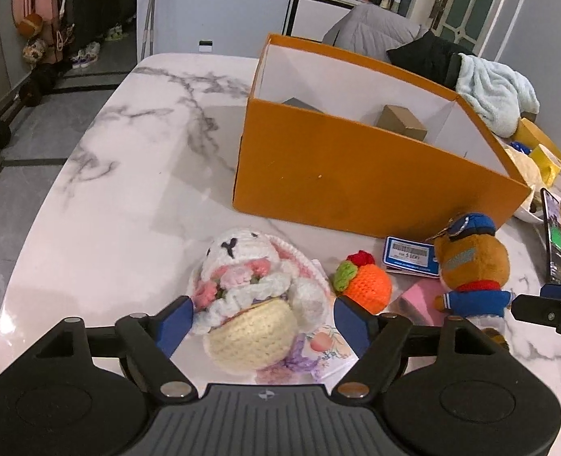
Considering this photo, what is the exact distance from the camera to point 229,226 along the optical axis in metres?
0.24

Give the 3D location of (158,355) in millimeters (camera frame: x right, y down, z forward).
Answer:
(-33, 35, 69)

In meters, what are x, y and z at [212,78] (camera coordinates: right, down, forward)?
(-0.101, -0.227, 0.395)

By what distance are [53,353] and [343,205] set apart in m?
0.22

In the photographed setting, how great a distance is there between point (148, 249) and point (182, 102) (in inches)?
8.74

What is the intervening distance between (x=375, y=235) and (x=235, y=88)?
0.945ft

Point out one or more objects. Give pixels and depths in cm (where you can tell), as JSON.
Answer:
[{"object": "crocheted orange", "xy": [367, 286], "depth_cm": 18.7}, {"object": "flowered cloth", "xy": [318, 352]}, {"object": "crocheted white rabbit", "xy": [249, 302], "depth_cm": 11.9}, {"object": "blue card", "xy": [411, 256], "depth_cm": 23.5}, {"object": "marble table", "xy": [125, 185], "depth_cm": 24.2}]

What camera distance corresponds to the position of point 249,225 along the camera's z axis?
0.25 m

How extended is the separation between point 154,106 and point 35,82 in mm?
1619

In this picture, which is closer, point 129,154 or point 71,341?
point 71,341

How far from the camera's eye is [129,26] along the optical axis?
6.003 ft

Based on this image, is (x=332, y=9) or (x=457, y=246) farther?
(x=332, y=9)

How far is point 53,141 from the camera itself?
1005 mm

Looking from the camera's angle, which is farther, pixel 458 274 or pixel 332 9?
pixel 332 9

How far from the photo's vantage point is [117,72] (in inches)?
56.05

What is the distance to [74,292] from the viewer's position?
17.4 cm

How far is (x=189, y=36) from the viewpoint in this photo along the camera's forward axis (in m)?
1.23

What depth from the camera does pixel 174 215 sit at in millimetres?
236
